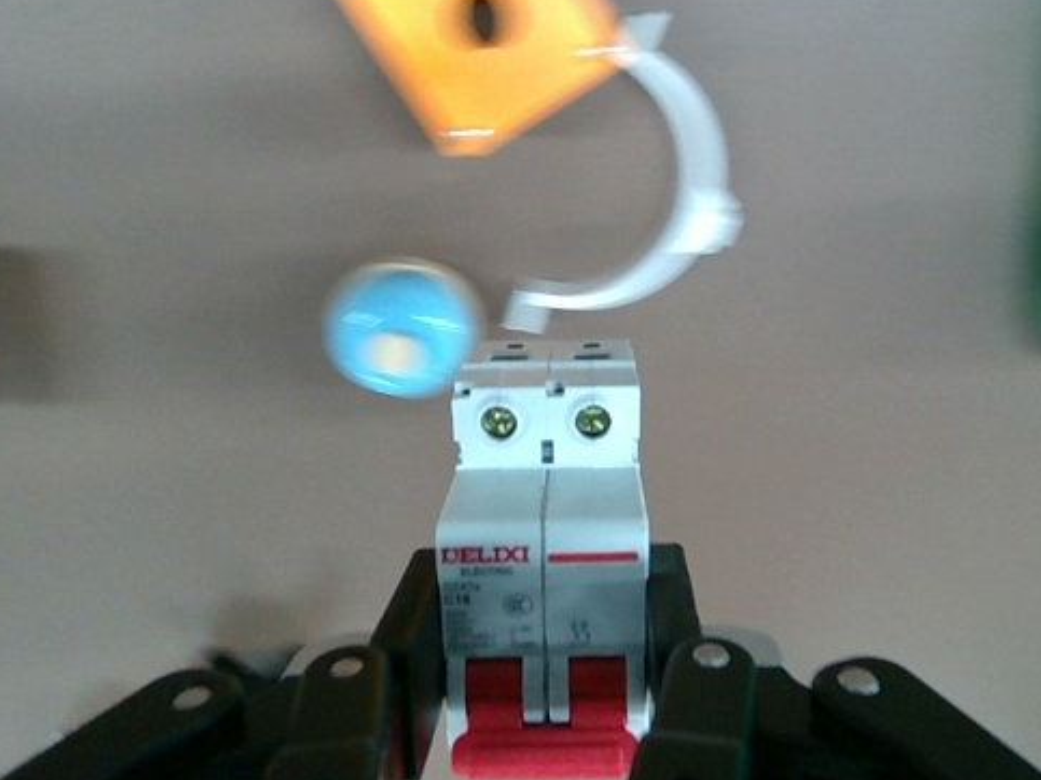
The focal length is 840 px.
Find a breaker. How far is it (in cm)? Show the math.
Position in the image: (542, 541)
Opposite edges: (436, 560), (647, 560)
Size in the image = 647 - 436 = 211 px
Actual size ≈ 3.6 cm
Depth = focal length * actual size / size in the image = 840 * 3.6 / 211 = 14.3 cm
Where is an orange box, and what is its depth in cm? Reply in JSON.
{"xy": [483, 11], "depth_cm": 30.4}
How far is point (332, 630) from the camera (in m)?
0.456
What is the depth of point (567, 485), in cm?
15.4
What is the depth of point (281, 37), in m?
0.353
